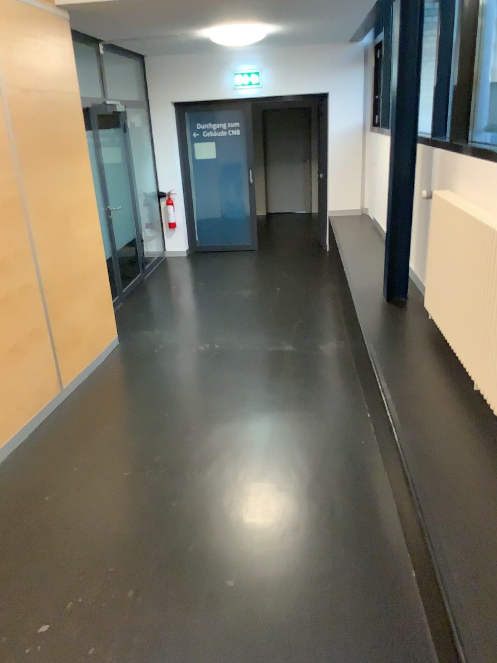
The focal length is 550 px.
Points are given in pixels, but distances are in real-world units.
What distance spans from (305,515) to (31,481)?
1384 mm

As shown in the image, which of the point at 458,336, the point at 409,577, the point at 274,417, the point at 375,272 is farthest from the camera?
the point at 375,272

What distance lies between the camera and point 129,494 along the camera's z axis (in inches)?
102

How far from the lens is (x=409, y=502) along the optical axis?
2.02m

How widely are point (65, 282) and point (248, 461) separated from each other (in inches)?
73.7

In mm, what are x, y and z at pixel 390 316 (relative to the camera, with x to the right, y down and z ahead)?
(981, -56, 3750)

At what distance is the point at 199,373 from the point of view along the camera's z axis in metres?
4.09

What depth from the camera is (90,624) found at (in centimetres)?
187

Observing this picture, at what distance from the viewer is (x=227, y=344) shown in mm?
4664

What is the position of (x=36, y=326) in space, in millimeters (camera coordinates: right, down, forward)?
(-1294, 13, 3363)

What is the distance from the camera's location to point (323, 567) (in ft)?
6.80

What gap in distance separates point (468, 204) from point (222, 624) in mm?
2243

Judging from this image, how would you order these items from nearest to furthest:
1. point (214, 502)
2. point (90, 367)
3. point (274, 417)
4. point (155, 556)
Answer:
point (155, 556) → point (214, 502) → point (274, 417) → point (90, 367)

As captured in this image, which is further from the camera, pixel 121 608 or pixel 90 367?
pixel 90 367

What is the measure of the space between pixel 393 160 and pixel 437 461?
2.72 meters

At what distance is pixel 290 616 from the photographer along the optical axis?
1854 mm

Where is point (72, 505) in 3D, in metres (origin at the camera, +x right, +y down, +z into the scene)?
(-0.81, 0.84, 2.54)

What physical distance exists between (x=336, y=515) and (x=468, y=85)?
2.65 meters

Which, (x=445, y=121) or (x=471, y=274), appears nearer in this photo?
(x=471, y=274)

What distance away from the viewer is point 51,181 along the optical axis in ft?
12.0

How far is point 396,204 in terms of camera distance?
4.16 meters

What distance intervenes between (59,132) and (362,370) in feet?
8.77
